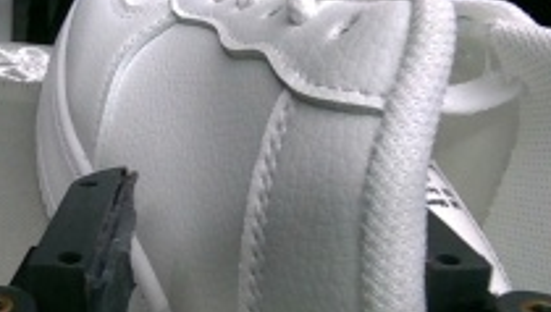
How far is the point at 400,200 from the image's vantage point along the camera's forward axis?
2.77 inches

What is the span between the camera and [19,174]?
17.4cm

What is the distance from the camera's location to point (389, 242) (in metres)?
0.07

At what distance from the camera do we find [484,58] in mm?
120

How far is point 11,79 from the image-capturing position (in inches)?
8.08

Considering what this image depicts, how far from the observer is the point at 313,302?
7.3 centimetres

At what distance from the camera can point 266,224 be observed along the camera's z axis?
7.8 centimetres

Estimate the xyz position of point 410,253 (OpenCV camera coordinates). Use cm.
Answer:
(1.6, 1.2, 7.0)

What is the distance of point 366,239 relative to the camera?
0.07 meters

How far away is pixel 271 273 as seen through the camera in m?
0.08
